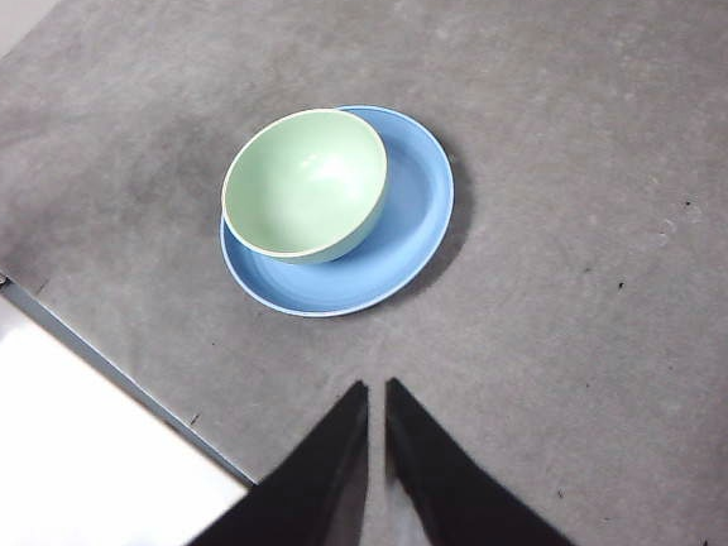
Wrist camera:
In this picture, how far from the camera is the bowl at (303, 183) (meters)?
It's roughly 0.490m from the lens.
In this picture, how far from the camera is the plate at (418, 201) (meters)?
It's roughly 0.462m from the lens.
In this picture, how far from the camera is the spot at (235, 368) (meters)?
It's roughly 0.454m from the lens.
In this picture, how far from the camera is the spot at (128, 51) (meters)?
It's roughly 0.657m from the lens.
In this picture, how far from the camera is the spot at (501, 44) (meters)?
It's roughly 0.516m from the lens.
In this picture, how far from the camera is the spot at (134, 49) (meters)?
It's roughly 0.656m from the lens.
